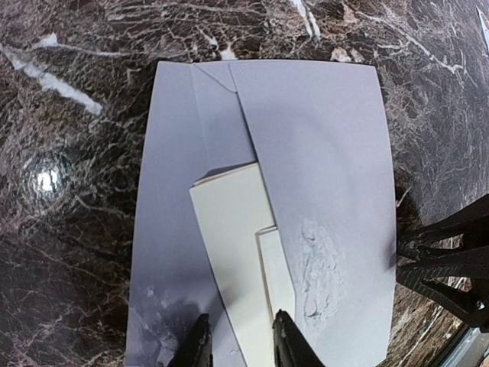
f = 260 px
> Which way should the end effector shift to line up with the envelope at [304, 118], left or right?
right
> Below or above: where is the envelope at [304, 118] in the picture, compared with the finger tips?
above
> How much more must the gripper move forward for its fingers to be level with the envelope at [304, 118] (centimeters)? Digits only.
5.6
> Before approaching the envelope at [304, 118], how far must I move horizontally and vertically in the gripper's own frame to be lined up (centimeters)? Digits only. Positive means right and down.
[2.8, -6.7]
